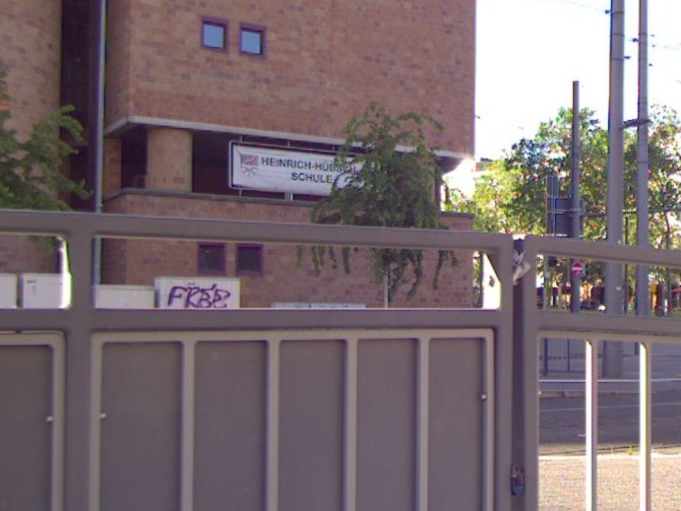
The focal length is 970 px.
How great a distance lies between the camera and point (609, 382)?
46.8 ft

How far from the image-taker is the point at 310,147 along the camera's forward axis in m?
32.5

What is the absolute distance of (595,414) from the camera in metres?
11.1

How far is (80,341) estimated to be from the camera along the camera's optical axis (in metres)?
13.8

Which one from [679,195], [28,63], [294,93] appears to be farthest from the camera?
[679,195]

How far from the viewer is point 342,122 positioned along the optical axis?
1059 inches

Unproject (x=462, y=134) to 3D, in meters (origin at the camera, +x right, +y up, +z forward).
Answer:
(4.42, 4.21, 34.86)

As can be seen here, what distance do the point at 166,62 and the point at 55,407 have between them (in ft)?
68.2

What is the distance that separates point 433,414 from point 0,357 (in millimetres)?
5834

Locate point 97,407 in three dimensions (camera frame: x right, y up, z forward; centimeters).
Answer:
(-260, -160, 1108)

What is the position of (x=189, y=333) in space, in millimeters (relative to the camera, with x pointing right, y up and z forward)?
(-2107, -1071, 14336)

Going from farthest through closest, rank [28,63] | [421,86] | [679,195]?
[679,195] > [421,86] > [28,63]

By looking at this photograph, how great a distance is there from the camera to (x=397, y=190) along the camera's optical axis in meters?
26.4

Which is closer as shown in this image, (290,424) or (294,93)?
(290,424)

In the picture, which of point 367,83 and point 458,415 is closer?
point 458,415

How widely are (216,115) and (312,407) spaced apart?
2030 centimetres

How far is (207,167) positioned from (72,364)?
25.9 meters

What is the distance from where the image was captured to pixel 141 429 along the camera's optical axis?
1002 cm

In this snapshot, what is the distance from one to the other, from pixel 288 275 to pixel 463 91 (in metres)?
9.31

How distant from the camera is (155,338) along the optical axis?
46.5 feet

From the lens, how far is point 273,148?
31940 mm

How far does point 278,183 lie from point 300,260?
8.12 ft

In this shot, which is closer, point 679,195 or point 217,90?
point 217,90
